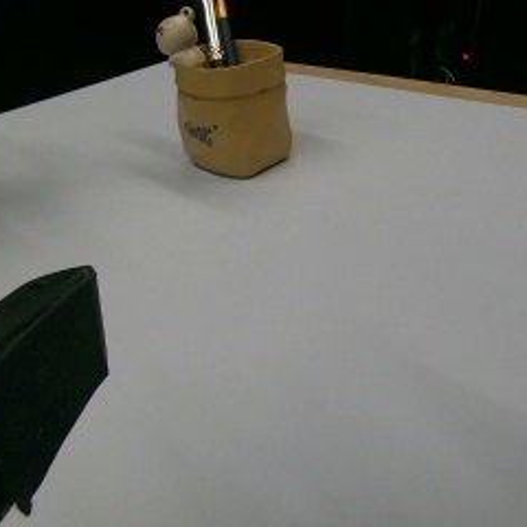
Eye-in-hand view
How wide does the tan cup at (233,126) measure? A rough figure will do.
8 centimeters or so.
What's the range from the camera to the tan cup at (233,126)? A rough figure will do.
32 centimeters from the camera.
